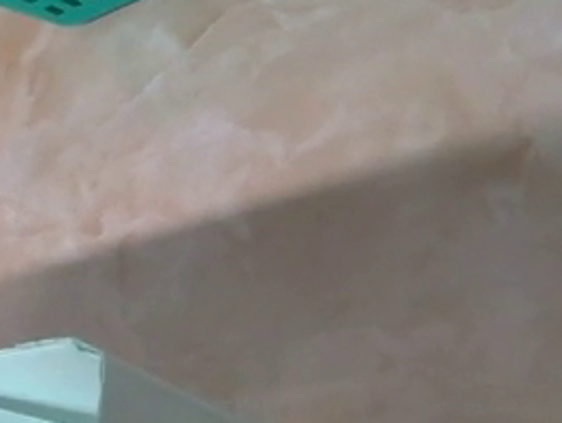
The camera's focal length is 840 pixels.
Q1. What depth does the camera see the point at (509, 60) at in inches? Tell me briefly.
A1. Maybe 8.6 inches.

Q2. The point at (219, 255) — depth in inches? Tell me briefly.
A2. The camera is 10.0 inches from the point at (219, 255).

Q3. Tell me the distance from the viewpoint to the point at (432, 124). [inches] Tell me briefly.
A3. Roughly 8.8 inches.

Q4. I'm wondering how far the point at (255, 18) is from the point at (92, 342). [inches] Tell me briefly.
A4. Around 4.8 inches, point to point.

Q5. Estimate how far from the lens the point at (92, 342) is. [inches] Tell me briefly.
A5. I'd estimate 10.7 inches.

Q6. Along the viewing direction, how far away is the point at (545, 182) in inches? Tell me briefly.
A6. Maybe 7.8 inches.

Q7. Tell me how far into the scene the point at (255, 18) sits, measured from the camera. [inches] Tell me briefly.
A7. It's roughly 11.4 inches from the lens.

Q8. What's the range from the camera to the point at (150, 144) in inches? Tell me briefly.
A8. It's about 11.7 inches away.

